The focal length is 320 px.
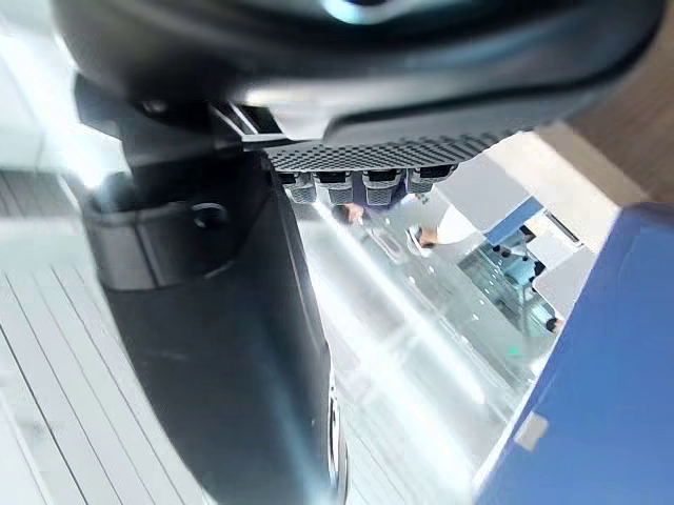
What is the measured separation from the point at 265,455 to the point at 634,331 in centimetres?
22.4

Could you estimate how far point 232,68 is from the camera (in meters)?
0.045

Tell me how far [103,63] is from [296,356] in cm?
5.6

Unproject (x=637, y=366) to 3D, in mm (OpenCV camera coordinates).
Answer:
(173, 65, 186)

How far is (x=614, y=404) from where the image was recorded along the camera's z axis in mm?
194

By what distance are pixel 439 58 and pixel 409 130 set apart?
0.017 meters

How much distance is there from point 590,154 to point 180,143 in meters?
0.258

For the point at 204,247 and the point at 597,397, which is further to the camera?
the point at 597,397

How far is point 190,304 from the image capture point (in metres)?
0.051

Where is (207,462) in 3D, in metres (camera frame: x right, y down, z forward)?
(-0.026, 0.039, 0.060)

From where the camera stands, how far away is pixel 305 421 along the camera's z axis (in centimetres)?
6.3

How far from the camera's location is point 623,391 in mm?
191

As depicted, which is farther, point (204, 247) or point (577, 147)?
point (577, 147)

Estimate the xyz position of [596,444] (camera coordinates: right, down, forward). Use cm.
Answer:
(16.1, 12.0, 20.0)

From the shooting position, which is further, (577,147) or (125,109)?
(577,147)

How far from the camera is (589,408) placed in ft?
0.661

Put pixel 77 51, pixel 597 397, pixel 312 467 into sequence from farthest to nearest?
pixel 597 397, pixel 312 467, pixel 77 51

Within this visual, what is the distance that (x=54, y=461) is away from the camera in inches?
41.65

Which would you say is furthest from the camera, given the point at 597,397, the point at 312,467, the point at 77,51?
the point at 597,397

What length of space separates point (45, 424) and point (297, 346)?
5.152 feet

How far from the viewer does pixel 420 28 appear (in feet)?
0.143

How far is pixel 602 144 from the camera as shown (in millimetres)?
203

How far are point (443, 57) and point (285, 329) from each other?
0.052 m
